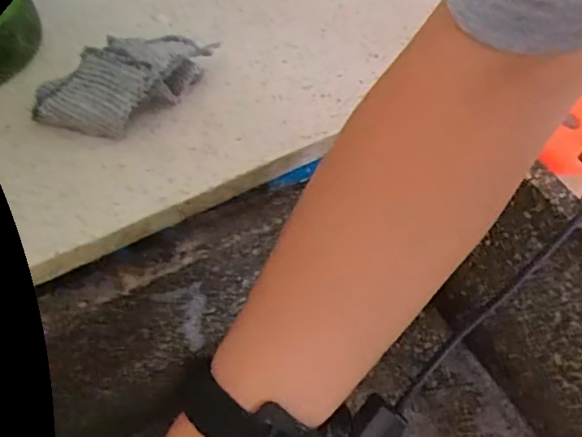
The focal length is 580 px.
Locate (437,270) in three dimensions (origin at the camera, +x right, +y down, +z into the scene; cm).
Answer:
(6.4, 2.3, 25.1)

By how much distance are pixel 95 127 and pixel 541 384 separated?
363mm

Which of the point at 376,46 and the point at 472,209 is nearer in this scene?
the point at 472,209

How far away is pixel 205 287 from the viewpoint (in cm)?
33.6

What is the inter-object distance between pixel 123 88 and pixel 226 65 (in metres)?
0.072

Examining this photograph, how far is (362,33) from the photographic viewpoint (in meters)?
0.374

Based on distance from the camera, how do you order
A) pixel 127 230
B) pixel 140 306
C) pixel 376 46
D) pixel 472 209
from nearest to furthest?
pixel 472 209
pixel 127 230
pixel 140 306
pixel 376 46

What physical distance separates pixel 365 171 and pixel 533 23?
8.5 cm

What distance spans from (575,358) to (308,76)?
259 mm

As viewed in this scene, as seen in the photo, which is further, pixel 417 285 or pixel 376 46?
pixel 376 46

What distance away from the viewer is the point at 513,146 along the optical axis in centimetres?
23.6

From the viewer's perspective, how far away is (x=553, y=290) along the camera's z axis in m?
0.380

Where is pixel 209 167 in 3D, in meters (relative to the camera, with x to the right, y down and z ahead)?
(-0.042, -0.026, 0.300)

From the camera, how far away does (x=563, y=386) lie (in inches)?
16.21

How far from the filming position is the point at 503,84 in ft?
0.714

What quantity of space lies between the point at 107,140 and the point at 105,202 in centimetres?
4.2

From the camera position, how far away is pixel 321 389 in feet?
0.817

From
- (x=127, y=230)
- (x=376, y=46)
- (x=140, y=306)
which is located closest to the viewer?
(x=127, y=230)

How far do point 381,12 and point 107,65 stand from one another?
0.193 metres

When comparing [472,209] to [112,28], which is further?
[112,28]

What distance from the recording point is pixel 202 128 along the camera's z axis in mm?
316

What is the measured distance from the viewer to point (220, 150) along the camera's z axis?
12.13 inches

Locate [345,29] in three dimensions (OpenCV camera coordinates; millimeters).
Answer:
(35, -122, 375)
